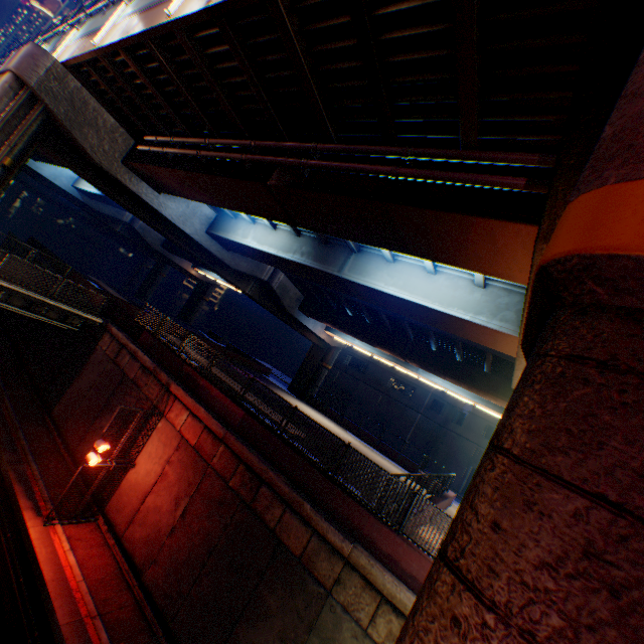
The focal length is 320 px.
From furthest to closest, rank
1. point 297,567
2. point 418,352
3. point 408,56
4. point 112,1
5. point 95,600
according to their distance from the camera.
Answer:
point 418,352 → point 112,1 → point 95,600 → point 297,567 → point 408,56

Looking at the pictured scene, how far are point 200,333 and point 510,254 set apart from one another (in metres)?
44.3

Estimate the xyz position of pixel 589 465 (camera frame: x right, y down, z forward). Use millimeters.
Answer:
(780, 419, 940)

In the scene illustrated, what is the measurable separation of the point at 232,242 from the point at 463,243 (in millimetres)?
14471

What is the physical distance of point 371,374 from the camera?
45625 mm

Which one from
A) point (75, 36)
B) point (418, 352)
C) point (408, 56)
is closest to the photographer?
point (408, 56)

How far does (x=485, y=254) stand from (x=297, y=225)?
6.30 meters

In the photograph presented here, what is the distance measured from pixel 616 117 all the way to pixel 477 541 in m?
1.82

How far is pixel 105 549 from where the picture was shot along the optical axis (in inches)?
490

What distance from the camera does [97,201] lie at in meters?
36.5

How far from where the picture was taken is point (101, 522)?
1350cm

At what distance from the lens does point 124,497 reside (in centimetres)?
1370

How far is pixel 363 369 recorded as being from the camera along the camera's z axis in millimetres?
47312

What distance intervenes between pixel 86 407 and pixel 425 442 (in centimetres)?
3685

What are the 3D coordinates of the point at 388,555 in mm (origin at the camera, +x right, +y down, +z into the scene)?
(1844, 6448, 8875)

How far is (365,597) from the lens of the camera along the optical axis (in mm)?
8570

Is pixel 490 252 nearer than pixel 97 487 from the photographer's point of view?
Yes

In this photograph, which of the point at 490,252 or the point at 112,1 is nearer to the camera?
the point at 490,252

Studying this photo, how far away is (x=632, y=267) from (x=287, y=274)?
2562 centimetres

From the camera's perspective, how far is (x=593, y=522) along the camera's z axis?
886 millimetres

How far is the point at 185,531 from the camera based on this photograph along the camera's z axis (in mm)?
11773

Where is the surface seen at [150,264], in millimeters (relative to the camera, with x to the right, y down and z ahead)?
(-40993, -13825, 76938)

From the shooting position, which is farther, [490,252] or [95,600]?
[95,600]
